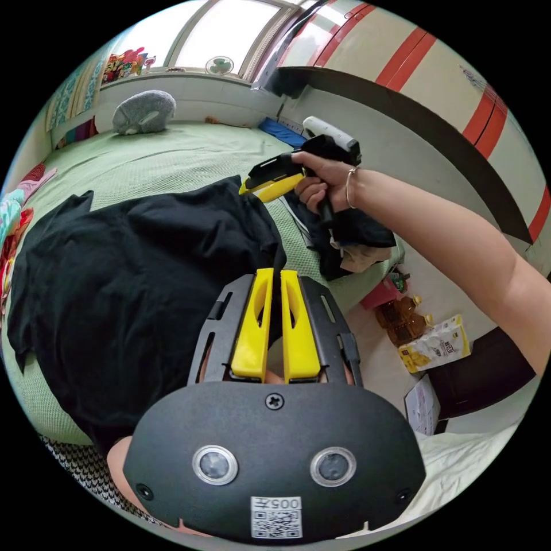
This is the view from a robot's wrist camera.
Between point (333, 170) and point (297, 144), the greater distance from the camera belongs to point (297, 144).
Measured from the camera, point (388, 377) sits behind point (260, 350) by 794 mm.
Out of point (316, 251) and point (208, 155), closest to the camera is point (316, 251).
